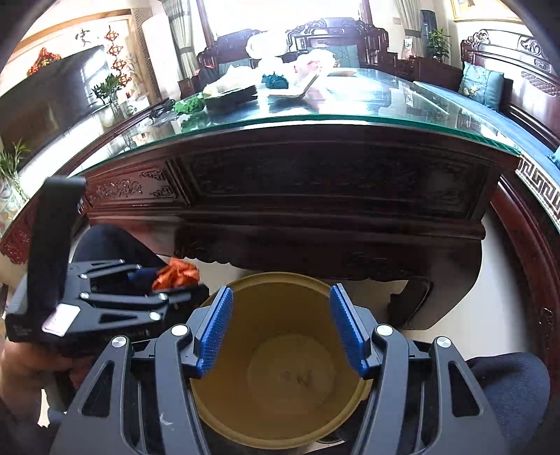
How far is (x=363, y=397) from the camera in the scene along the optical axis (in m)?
0.196

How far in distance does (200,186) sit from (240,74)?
0.847 feet

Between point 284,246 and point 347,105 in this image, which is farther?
point 284,246

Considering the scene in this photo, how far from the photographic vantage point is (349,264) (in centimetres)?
31.6

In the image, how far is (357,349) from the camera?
71mm

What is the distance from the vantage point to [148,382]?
0.185 ft

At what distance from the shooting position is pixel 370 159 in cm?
21.1

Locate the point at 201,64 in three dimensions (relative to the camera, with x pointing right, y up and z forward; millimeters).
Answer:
(-960, 2105, 1913)

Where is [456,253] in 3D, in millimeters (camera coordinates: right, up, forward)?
(273, -28, 245)

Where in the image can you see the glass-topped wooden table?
(349, 101)

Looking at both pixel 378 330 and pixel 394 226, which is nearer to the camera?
pixel 378 330

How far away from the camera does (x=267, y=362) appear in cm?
46.4

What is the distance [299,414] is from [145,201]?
0.567 meters

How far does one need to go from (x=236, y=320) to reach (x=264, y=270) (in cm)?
11.5

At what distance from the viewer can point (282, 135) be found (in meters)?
0.208

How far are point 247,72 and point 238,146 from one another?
271 millimetres

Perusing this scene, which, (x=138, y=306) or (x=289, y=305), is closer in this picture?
(x=138, y=306)

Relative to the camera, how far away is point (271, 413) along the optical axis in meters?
0.363
